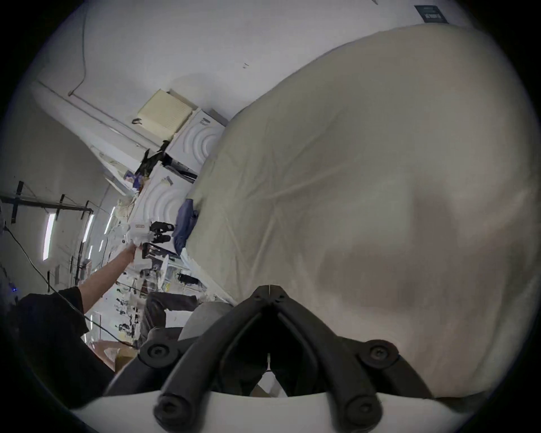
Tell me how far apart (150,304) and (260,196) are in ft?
3.598

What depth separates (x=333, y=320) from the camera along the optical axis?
0.125m

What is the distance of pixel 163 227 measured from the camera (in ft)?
1.877

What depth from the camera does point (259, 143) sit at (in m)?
0.441

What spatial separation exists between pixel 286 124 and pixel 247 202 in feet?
0.767

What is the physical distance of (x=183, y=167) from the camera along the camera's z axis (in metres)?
1.142

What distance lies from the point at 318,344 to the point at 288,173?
26.3 centimetres

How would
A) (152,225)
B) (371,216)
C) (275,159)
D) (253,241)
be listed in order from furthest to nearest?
(152,225)
(275,159)
(253,241)
(371,216)

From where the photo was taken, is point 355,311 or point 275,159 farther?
point 275,159

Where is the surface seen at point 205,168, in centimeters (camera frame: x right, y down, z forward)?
(-41.8, -31.0, 94.5)

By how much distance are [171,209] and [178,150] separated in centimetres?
47.4

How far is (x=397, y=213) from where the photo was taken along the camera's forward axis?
0.404ft

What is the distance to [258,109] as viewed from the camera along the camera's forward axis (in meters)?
0.725

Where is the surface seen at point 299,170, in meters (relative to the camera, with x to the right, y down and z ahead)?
(0.048, -0.078, 0.260)

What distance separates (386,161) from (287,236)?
0.160 meters

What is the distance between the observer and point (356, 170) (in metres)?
0.178

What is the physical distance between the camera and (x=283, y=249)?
0.213m

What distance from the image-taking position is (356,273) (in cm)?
13.2

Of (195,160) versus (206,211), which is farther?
(195,160)

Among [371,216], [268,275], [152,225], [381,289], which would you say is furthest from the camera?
[152,225]

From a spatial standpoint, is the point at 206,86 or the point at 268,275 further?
the point at 206,86

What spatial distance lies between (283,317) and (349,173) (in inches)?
7.15

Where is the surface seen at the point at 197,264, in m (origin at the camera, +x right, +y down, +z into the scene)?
(-0.213, 0.140, 0.424)
